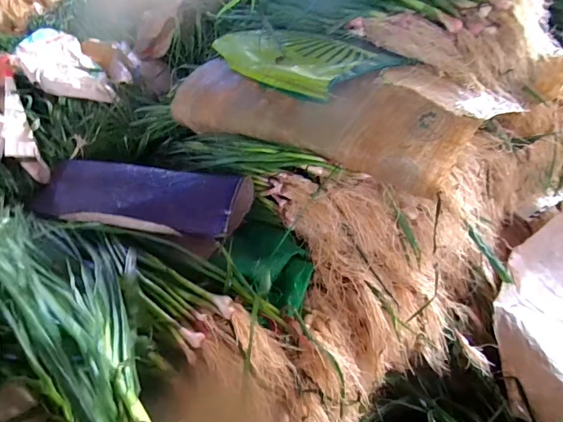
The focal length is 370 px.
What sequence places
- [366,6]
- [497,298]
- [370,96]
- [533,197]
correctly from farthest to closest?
[533,197]
[497,298]
[366,6]
[370,96]

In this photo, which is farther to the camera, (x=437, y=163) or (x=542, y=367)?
(x=542, y=367)

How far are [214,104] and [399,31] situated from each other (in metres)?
0.34

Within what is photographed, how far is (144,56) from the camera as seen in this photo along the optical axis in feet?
3.87

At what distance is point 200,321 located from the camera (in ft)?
1.55

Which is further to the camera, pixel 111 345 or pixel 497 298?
pixel 497 298

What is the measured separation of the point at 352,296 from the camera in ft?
1.74

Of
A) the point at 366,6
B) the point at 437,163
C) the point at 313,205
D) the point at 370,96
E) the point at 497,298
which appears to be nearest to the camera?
the point at 437,163

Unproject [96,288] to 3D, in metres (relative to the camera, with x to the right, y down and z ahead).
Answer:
(-0.235, 0.098, 0.467)

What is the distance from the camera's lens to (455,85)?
0.51 metres

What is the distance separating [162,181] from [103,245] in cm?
13.6

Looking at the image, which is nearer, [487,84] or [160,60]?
[487,84]

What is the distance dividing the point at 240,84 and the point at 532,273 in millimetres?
739

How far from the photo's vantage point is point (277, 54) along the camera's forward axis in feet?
2.14

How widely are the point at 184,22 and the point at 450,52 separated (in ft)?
2.50

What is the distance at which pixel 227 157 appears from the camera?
67.5 cm

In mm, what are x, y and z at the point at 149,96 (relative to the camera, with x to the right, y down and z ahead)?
(-353, -306, 986)

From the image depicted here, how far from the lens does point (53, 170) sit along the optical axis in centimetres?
86.8

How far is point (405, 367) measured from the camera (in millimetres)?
704

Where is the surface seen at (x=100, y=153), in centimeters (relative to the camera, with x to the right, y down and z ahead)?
(-43.2, -13.8, 88.0)

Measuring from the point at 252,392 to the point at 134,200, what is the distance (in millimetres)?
359

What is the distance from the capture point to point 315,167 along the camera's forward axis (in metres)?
0.60

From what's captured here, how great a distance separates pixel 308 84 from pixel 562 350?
0.67 m
